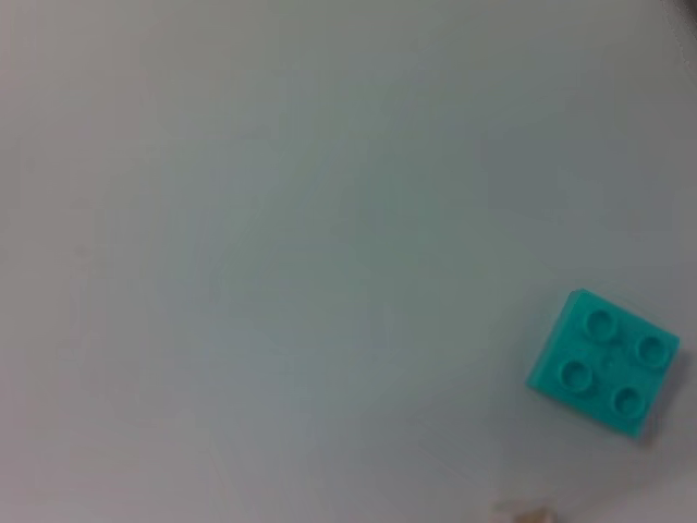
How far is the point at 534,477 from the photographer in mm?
195

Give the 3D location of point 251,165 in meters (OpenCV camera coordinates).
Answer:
(-0.033, -0.031, 0.206)

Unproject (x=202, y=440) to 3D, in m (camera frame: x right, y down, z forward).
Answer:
(-0.045, 0.052, 0.195)

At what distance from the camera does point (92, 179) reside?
205mm

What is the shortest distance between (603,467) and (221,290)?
125 millimetres

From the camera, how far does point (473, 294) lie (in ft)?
0.660

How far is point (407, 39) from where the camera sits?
8.34 inches

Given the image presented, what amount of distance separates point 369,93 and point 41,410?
13.8cm

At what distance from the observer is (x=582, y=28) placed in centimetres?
21.2

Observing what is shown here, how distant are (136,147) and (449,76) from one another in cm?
10.1

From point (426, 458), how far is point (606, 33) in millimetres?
145

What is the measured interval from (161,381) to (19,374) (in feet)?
0.139

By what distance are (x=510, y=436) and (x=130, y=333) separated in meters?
0.117

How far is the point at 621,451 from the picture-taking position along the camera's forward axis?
7.74 inches

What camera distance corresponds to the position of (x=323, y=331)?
0.199m

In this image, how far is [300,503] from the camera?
7.60 inches

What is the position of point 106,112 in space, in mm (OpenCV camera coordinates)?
(-78, -47, 208)

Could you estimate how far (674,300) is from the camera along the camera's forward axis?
202 millimetres
